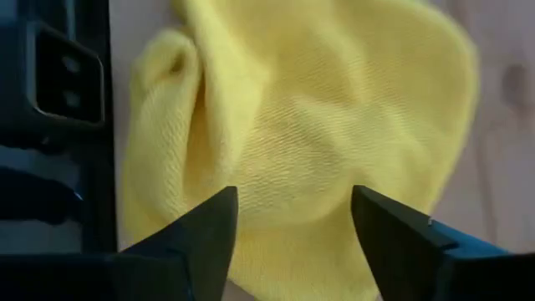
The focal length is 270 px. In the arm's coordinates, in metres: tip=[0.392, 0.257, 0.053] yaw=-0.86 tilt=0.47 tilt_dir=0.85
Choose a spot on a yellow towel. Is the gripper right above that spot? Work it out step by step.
Yellow towel: pixel (303, 96)
Where the gripper would land: (297, 193)
Error right in the picture ≈ 0.004 m
Error up in the picture ≈ 0.056 m
Picture right, in the arm's axes = (cos(yaw), sin(yaw)) = (cos(-0.86), sin(-0.86)) = (0.652, -0.758)
Picture up, in the arm's axes = (-sin(yaw), cos(yaw)) = (0.758, 0.652)
Move = error right × picture right + error up × picture up = 0.004 × (0.652, -0.758) + 0.056 × (0.758, 0.652) = (0.045, 0.033) m
Target = tip + move = (0.392, 0.257) + (0.045, 0.033) = (0.437, 0.290) m
Distance to move = √(0.045² + 0.033²) = 0.056 m
Lined up (within 0.02 m)? 0.056 ≥ 0.02, so no
